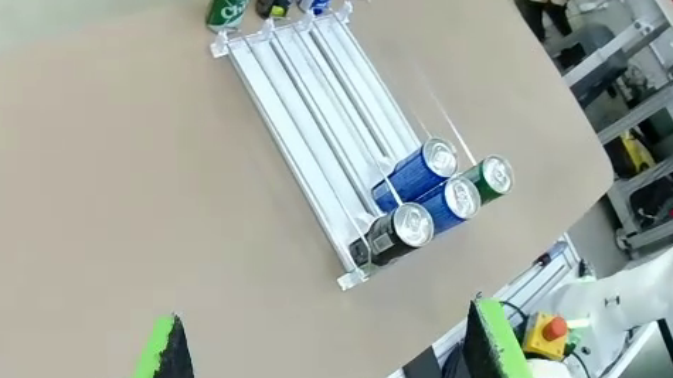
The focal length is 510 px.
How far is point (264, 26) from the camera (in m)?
0.730
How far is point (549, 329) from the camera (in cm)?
80.5
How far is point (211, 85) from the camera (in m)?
0.681
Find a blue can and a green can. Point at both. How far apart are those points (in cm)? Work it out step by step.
Blue can: pixel (451, 204), depth ≈ 56.7 cm
Green can: pixel (492, 176), depth ≈ 60.5 cm
Gap in the image plane ≈ 7.5 cm
Depth gap = 60.5 − 56.7 = 3.8 cm
Straight-line distance = √(gap in the image plane² + depth gap²) = √(7.5² + 3.8²) = 8.4 cm
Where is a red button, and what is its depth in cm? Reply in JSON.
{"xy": [554, 329], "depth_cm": 79.2}
